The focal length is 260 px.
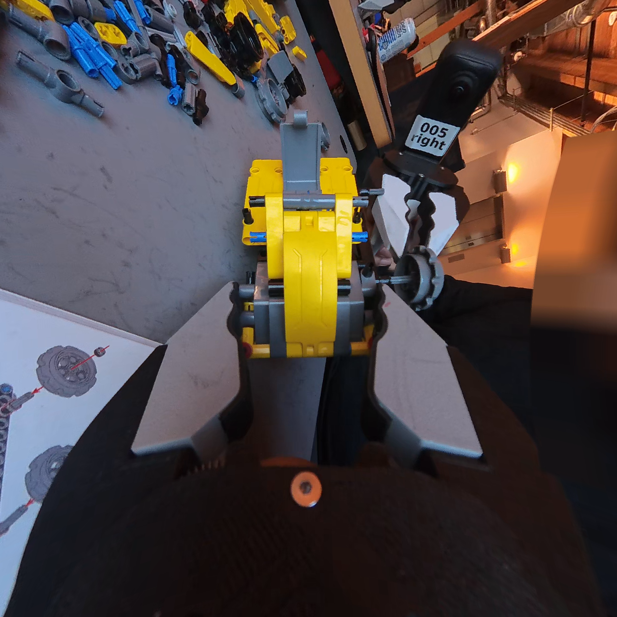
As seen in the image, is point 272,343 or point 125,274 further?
point 272,343

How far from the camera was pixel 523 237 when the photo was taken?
482.8 centimetres

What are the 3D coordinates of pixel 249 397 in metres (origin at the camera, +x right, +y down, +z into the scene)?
(-0.018, 0.026, 0.077)

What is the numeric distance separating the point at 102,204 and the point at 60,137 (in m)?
0.03

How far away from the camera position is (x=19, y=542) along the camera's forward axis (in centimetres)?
6.5

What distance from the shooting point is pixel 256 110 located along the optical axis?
232 millimetres

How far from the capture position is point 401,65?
286.1 cm

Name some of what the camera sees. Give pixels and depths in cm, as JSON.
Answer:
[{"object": "yellow-and-grey toy vehicle", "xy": [307, 267], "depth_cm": 11.4}, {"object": "instruction booklet", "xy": [50, 384], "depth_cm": 7.8}, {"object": "desk", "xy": [117, 200], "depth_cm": 10.8}]

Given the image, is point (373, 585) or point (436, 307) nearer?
point (373, 585)

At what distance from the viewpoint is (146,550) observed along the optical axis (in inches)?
1.67

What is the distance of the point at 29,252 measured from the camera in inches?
3.18

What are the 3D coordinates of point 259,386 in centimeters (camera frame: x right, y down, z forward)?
(-2.9, 4.7, 15.6)

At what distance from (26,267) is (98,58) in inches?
3.86

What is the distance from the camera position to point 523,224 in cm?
478.8

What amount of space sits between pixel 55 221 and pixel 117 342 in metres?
0.05

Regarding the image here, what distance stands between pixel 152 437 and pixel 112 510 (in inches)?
0.58

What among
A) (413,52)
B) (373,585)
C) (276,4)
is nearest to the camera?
(373,585)

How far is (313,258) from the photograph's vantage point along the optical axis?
0.374ft
